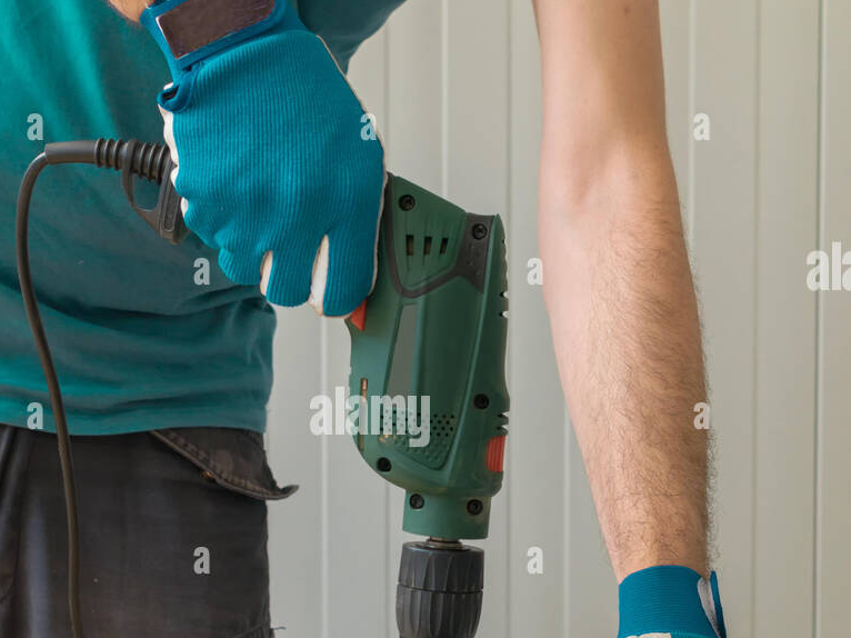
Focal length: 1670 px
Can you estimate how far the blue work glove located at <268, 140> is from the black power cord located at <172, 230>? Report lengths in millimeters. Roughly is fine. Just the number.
92
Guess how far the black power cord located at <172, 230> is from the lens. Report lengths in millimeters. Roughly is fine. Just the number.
932
